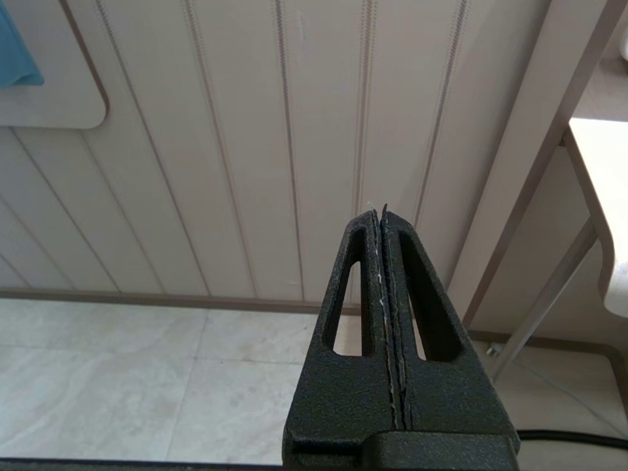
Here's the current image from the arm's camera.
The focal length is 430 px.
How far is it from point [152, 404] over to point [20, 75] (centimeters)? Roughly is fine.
About 71 cm
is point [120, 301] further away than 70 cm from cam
Yes
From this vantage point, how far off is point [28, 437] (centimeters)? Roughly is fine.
About 97 cm
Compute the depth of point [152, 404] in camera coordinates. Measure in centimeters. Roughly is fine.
About 99 cm
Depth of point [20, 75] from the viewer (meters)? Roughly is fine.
About 0.66 m
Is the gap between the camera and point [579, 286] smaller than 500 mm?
No
